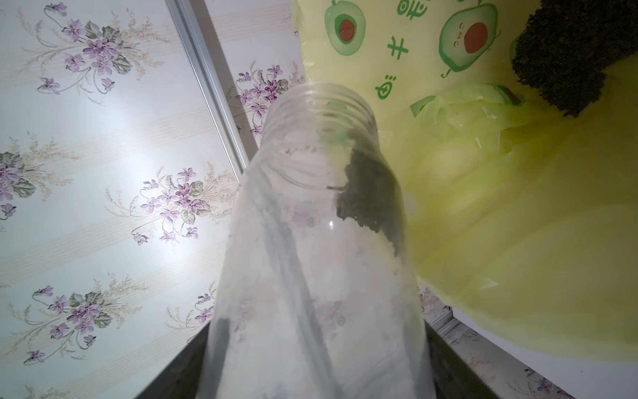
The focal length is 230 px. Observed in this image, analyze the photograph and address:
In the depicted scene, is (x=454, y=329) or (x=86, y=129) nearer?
(x=86, y=129)

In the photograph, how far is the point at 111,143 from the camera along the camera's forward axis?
0.36m

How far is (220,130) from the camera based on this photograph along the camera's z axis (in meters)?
0.40

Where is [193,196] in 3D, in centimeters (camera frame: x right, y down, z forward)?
(-21.9, -0.5, 40.7)

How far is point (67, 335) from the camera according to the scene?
14.64 inches

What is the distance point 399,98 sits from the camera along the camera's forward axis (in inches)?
9.78

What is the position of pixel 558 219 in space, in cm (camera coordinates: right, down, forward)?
(14.5, 1.1, 14.3)

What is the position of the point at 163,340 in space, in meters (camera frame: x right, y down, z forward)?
(-0.276, 0.235, 0.420)

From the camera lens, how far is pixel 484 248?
15.5 cm

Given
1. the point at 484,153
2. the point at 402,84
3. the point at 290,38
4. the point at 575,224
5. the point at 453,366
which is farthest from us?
the point at 290,38

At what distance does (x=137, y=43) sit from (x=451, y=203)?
471mm

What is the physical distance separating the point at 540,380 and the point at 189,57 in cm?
88.6

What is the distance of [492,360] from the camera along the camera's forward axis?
0.56 metres

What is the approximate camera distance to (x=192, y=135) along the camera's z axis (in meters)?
0.39

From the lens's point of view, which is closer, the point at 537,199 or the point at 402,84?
the point at 537,199

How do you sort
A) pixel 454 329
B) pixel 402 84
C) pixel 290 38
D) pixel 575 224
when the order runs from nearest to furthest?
pixel 575 224 → pixel 402 84 → pixel 290 38 → pixel 454 329

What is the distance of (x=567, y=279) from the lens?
0.11 m

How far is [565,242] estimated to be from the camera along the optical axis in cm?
12.7

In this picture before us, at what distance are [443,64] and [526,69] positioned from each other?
0.330 ft

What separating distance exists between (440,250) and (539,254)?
52 millimetres

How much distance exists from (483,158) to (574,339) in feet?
0.46

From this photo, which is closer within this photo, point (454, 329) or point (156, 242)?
point (156, 242)

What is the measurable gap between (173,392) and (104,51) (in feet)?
1.52
